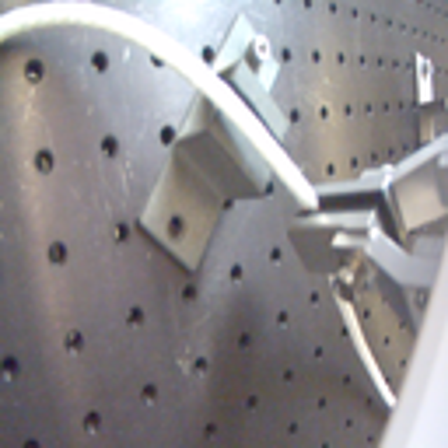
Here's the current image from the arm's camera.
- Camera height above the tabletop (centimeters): 13
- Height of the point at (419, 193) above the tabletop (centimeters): 8
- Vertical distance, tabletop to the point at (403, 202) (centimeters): 7
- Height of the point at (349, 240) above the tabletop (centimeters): 6
